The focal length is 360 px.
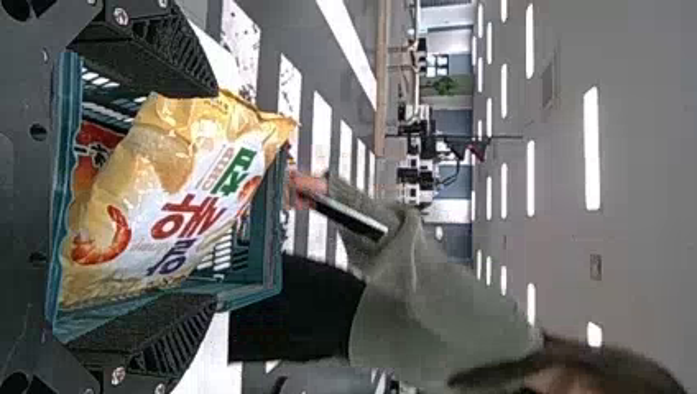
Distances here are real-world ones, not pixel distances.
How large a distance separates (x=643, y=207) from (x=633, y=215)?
157mm

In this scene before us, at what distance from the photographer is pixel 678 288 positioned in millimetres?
2390

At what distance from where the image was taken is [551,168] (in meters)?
5.049

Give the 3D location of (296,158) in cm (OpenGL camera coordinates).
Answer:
(-42.1, 30.0, -289.6)

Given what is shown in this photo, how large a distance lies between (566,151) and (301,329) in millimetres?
4607

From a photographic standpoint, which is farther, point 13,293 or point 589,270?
point 589,270

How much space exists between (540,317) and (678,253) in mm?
3441

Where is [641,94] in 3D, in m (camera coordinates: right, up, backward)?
(2.371, 0.819, -2.855)

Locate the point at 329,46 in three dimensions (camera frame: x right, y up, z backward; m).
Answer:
(-0.199, 1.556, -3.712)

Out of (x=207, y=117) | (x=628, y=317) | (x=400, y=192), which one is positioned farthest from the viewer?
(x=400, y=192)

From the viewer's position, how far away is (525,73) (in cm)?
665.2

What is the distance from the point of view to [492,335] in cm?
76.1

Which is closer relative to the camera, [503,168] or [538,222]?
[538,222]

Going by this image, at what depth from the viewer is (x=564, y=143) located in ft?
14.893

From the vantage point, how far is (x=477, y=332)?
76.6cm

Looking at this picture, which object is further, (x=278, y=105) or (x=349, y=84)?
(x=349, y=84)

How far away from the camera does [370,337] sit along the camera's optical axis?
90.7cm

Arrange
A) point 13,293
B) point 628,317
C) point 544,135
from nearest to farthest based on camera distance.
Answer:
point 13,293 → point 628,317 → point 544,135

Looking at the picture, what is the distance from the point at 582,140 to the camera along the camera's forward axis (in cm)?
397.9

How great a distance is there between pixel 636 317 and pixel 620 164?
4.268ft

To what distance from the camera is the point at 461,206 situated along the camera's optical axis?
1158.1 centimetres

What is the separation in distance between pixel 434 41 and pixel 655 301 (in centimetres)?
1042.9

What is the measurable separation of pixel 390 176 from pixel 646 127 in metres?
5.377
